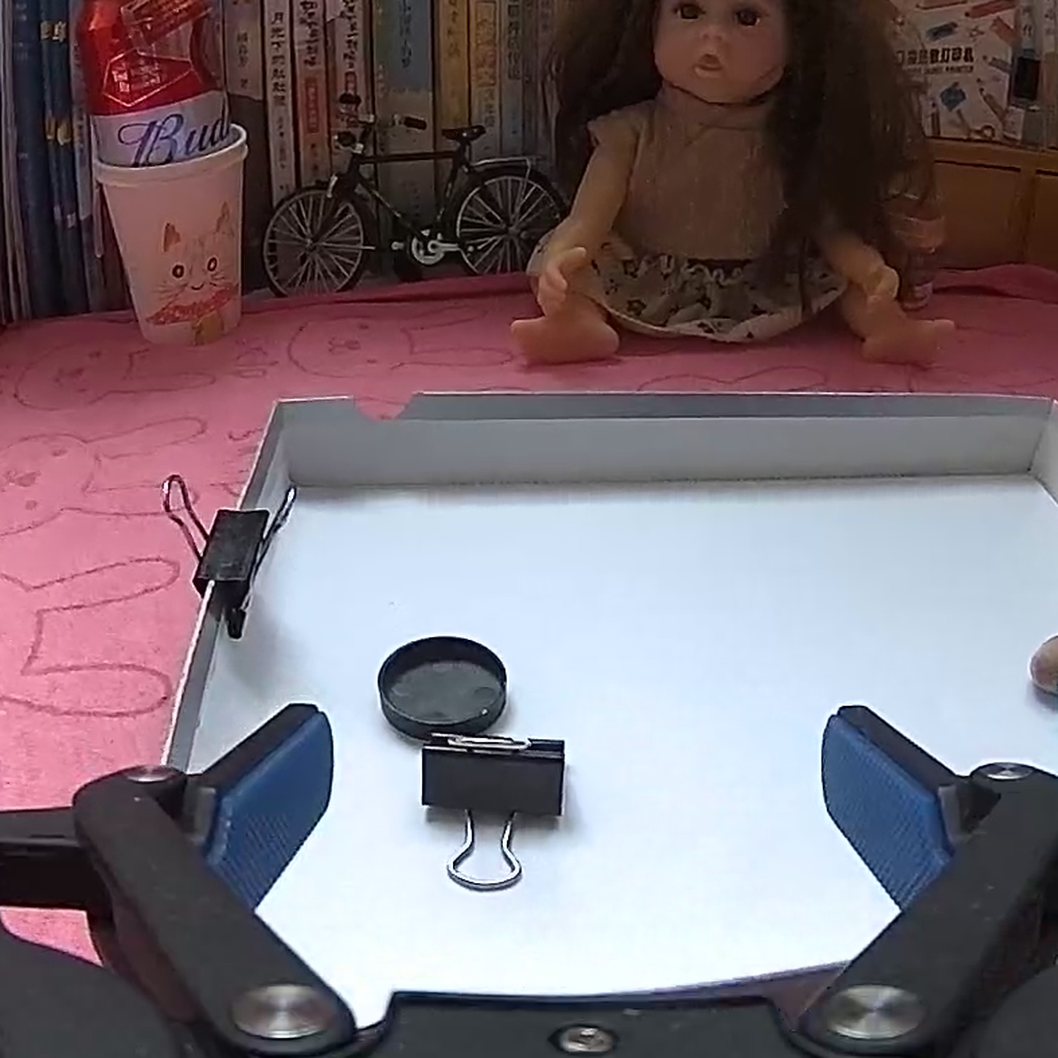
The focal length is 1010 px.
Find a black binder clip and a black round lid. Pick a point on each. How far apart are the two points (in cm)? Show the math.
Black binder clip: at (227, 550), depth ≈ 25.5 cm
Black round lid: at (437, 684), depth ≈ 26.1 cm
Gap in the image plane ≈ 6.6 cm
Depth gap = 26.1 - 25.5 = 0.6 cm
Straight-line distance = sqrt(gap in the image plane^2 + depth gap^2) = sqrt(6.6^2 + 0.6^2) = 6.6 cm
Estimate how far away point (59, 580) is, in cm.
29.8
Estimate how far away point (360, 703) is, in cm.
25.4
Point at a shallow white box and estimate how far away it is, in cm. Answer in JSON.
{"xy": [683, 581], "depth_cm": 31.3}
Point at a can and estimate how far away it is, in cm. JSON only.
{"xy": [145, 35], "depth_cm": 38.1}
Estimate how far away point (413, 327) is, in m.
0.50
